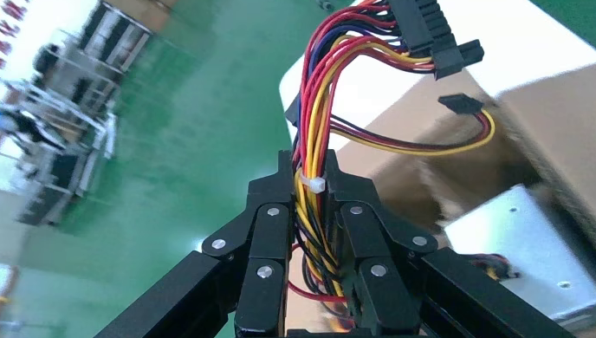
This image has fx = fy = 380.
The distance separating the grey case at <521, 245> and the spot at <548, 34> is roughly 48 centimetres.
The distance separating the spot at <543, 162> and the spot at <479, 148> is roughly 10 centimetres.
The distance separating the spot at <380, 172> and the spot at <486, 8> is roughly 52 centimetres.
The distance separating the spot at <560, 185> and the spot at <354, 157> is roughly 22 centimetres.
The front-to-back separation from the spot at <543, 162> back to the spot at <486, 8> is 43 centimetres.
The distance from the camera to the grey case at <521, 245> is 31 centimetres.
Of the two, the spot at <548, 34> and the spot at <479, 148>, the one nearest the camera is the spot at <479, 148>.
